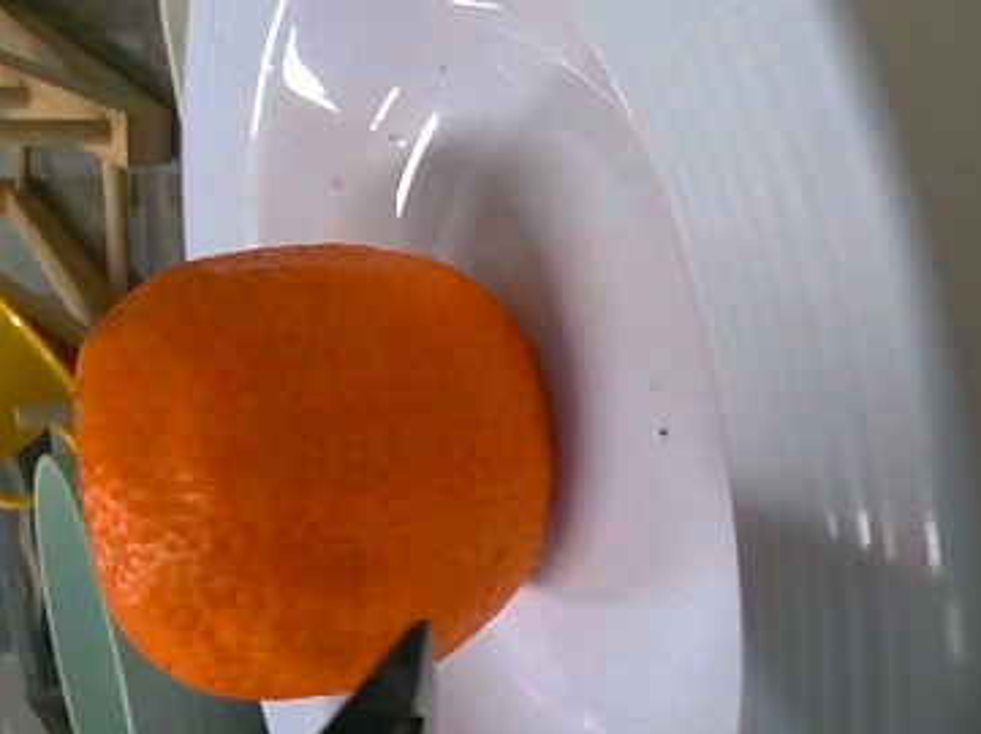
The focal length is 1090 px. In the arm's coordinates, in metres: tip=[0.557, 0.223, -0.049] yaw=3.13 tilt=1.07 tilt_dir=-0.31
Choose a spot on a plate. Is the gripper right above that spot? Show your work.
Plate: at (523, 25)
Going straight down, the gripper lands at: (890, 569)
Error right in the picture ≈ -0.067 m
Error up in the picture ≈ 0.060 m
Picture right, in the arm's axes = (cos(yaw), sin(yaw)) = (cos(3.13), sin(3.13)) = (-1.000, 0.012)
Picture up, in the arm's axes = (-sin(yaw), cos(yaw)) = (-0.012, -1.000)
Move = error right × picture right + error up × picture up = -0.067 × (-1.000, 0.012) + 0.060 × (-0.012, -1.000) = (0.066, -0.061) m
New position = tip + move = (0.557, 0.223) + (0.066, -0.061) = (0.623, 0.162) m
Length of the move = √(0.066² + (-0.061)²) = 0.090 m
Lined up (within 0.02 m)? 0.090 ≥ 0.02, so no
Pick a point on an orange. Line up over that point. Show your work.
Orange: at (316, 466)
Going straight down, the gripper lands at: (890, 569)
Error right in the picture ≈ -0.051 m
Error up in the picture ≈ 0.004 m
Picture right, in the arm's axes = (cos(yaw), sin(yaw)) = (cos(3.13), sin(3.13)) = (-1.000, 0.012)
Picture up, in the arm's axes = (-sin(yaw), cos(yaw)) = (-0.012, -1.000)
Move = error right × picture right + error up × picture up = -0.051 × (-1.000, 0.012) + 0.004 × (-0.012, -1.000) = (0.051, -0.005) m
New position = tip + move = (0.557, 0.223) + (0.051, -0.005) = (0.608, 0.218) m
Length of the move = √(0.051² + (-0.005)²) = 0.051 m
Lined up before moving (within 0.02 m)? 0.051 ≥ 0.02, so no
